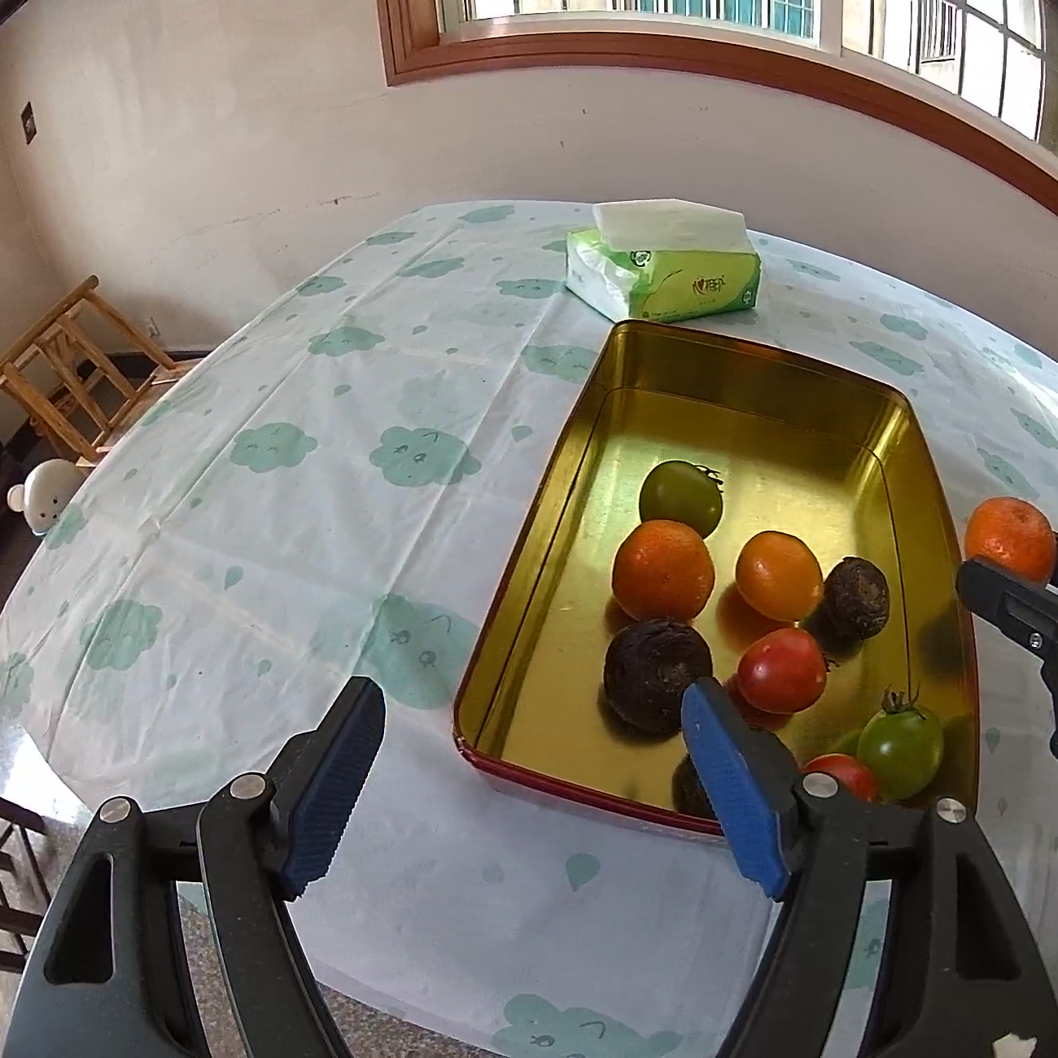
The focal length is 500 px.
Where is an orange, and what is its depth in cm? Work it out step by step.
Position in the image: (664, 574)
Opposite edges: (613, 569), (714, 570)
Apparent span = sqrt((714 - 613)^2 + (570 - 569)^2) = 101 px
Actual span ≈ 3.9 cm
Distance from the camera = focal length * actual span / apparent span = 500 * 3.9 / 101 = 19.3 cm
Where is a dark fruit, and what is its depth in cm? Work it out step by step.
Position in the image: (655, 659)
Opposite edges: (624, 720), (682, 623)
Apparent span = sqrt((682 - 624)^2 + (720 - 623)^2) = 113 px
Actual span ≈ 3.9 cm
Distance from the camera = focal length * actual span / apparent span = 500 * 3.9 / 113 = 17.3 cm
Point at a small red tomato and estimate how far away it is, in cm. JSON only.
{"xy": [781, 670], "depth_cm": 15.8}
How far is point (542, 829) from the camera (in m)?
0.156
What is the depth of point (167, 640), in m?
0.203
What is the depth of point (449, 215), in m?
0.540
